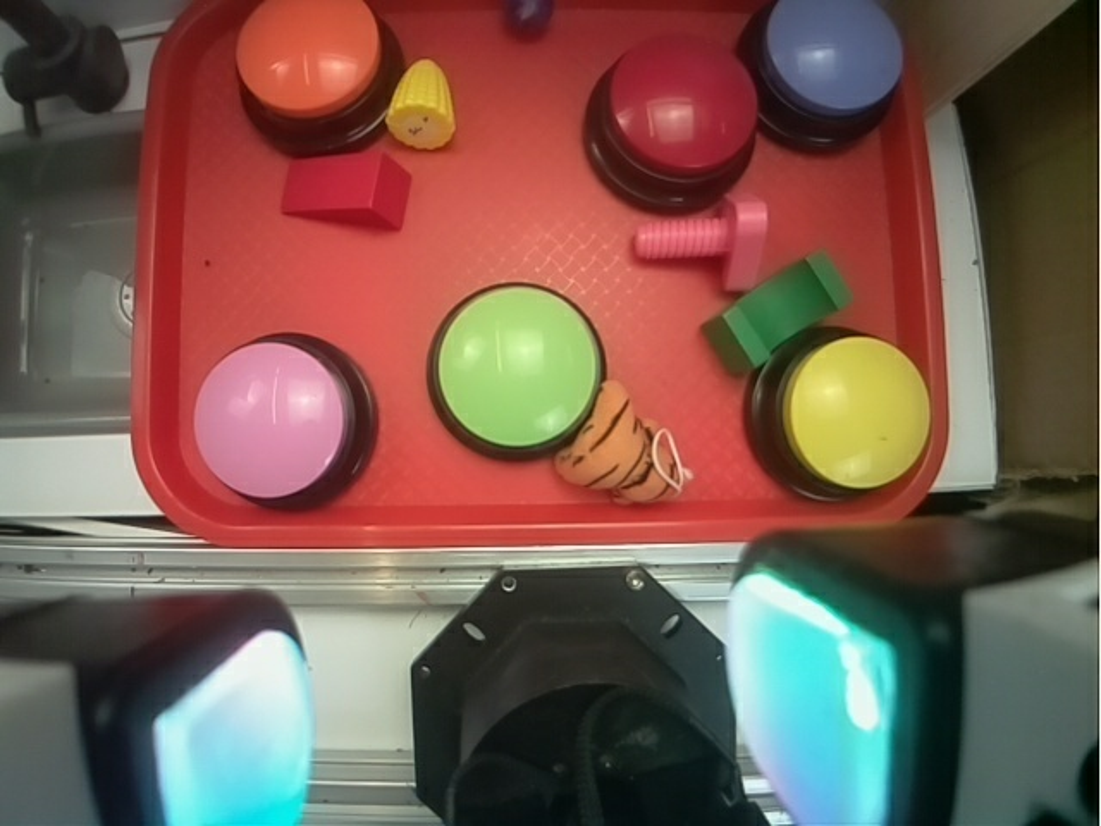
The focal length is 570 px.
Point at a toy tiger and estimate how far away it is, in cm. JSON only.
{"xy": [618, 463], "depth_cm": 25.7}
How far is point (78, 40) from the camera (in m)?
0.267
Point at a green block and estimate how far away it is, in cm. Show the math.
Location: (775, 312)
Endpoints: (718, 355), (837, 272)
Span in pixels = √((837 - 718)² + (355 - 272)²) = 145 px
Actual span ≈ 6.7 cm
Depth = focal length × actual span / span in pixels = 570 × 6.7 / 145 = 26.3 cm
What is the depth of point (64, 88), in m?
0.278
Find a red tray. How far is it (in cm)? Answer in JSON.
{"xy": [171, 257], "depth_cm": 29.0}
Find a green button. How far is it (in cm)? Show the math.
Location: (518, 365)
Endpoints: (429, 371), (604, 371)
Span in pixels = 604 - 429 = 175 px
Actual span ≈ 8.2 cm
Depth = focal length × actual span / span in pixels = 570 × 8.2 / 175 = 26.7 cm
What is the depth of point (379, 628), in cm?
28.9
